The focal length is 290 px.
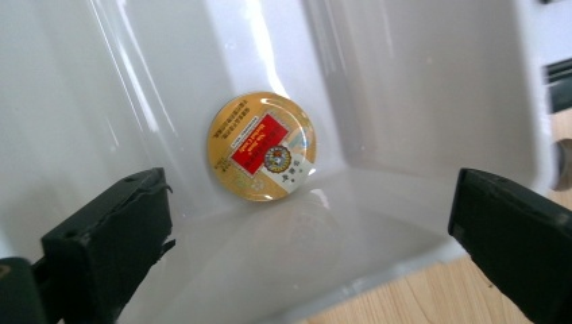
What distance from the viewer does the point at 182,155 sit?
0.668 feet

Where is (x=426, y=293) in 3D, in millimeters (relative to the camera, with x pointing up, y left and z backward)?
(-117, -125, -257)

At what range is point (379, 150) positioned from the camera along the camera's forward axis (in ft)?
0.71

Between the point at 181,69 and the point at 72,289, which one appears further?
the point at 181,69

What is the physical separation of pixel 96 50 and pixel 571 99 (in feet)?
1.25

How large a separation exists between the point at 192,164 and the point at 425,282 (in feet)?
0.73

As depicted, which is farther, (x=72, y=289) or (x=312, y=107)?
(x=312, y=107)

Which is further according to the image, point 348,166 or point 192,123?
point 348,166

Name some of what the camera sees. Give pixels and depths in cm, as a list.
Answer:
- red label [262, 146]: 19.9 cm

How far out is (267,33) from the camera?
20.5cm

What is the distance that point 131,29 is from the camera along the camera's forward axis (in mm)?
189

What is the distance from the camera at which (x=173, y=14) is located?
0.631 feet

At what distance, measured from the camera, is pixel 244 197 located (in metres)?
0.20

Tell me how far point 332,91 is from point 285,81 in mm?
36

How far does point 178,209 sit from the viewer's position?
0.676 feet

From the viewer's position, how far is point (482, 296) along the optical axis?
0.884 ft

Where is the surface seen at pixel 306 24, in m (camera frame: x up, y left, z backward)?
(0.098, -0.015, -0.209)

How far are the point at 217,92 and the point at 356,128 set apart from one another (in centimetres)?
10.6
